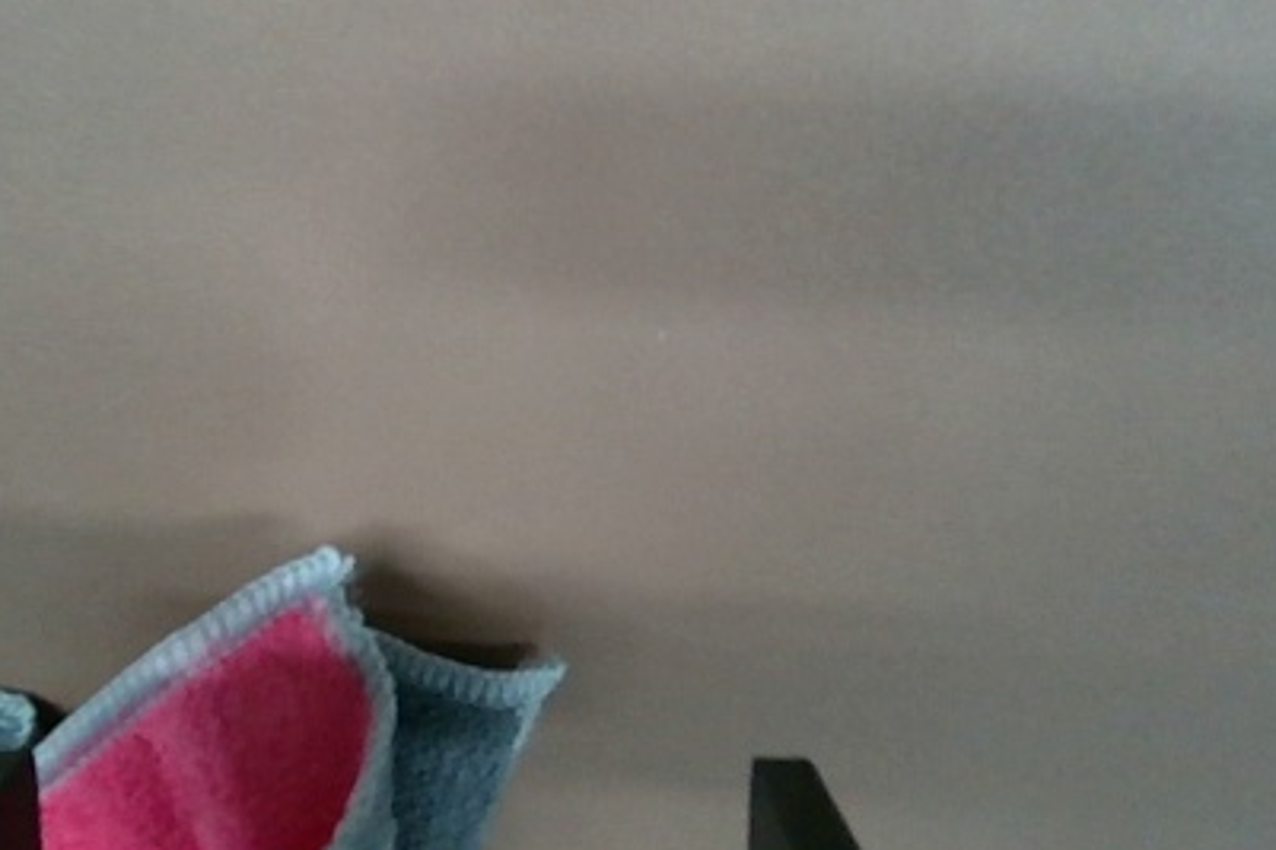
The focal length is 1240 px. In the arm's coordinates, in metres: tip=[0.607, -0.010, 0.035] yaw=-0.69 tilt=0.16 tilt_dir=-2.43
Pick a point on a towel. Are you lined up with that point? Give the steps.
Towel: at (272, 797)
Going straight down, the gripper lands at: (421, 676)
Offset right in the image ≈ -0.018 m
Offset up in the image ≈ -0.003 m
Image right, in the arm's axes = (cos(yaw), sin(yaw)) = (cos(-0.69), sin(-0.69)) = (0.771, -0.637)
Image up, in the arm's axes = (-sin(yaw), cos(yaw)) = (0.637, 0.771)
Move = offset right * image right + offset up * image up = -0.018 * (0.771, -0.637) + (-0.003) * (0.637, 0.771) = (-0.016, 0.009) m
Target = tip + move = (0.607, -0.010) + (-0.016, 0.009) = (0.591, -0.001) m
Length of the move = sqrt((-0.016)^2 + 0.009^2) = 0.018 m
Lined up (within 0.02 m)? 0.018 < 0.02, so yes
